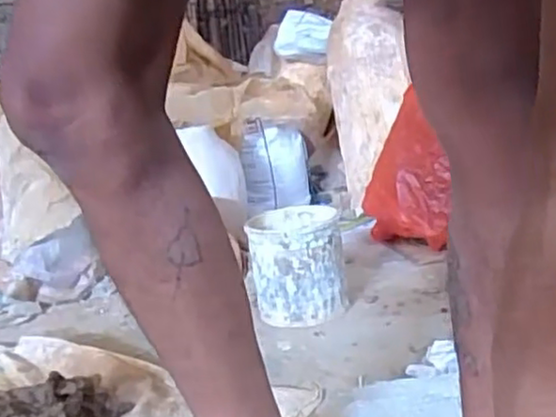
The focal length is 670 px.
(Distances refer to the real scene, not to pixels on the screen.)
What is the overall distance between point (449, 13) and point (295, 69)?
6.246 ft

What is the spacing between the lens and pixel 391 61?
6.245ft

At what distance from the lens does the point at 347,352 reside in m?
1.075

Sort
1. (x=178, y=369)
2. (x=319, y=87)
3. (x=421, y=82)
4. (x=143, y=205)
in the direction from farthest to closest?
(x=319, y=87), (x=178, y=369), (x=143, y=205), (x=421, y=82)

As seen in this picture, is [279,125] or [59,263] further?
[279,125]

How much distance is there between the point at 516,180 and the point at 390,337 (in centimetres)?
83.0

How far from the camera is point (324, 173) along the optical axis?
217.7cm

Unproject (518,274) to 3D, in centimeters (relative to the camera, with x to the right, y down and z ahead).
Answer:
(8.9, 2.4, 24.8)

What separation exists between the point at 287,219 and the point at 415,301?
0.967 ft

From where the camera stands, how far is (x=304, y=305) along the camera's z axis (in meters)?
1.199

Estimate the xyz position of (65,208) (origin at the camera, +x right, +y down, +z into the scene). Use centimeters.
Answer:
(-48.1, -0.1, 152.2)

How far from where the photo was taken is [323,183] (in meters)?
2.161

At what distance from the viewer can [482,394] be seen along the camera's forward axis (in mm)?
403

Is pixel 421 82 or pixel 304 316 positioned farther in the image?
pixel 304 316

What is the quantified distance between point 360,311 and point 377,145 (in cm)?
73.7

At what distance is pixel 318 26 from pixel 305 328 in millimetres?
1281

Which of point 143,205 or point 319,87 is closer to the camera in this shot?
point 143,205

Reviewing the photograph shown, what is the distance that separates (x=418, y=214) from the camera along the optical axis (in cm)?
144.9

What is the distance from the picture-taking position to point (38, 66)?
46.6 centimetres

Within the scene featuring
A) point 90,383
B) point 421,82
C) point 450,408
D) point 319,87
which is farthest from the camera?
point 319,87

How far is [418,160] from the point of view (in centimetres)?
144.1

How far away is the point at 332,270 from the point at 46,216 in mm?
702

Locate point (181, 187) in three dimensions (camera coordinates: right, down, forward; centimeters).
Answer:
(-7.7, -1.7, 53.6)
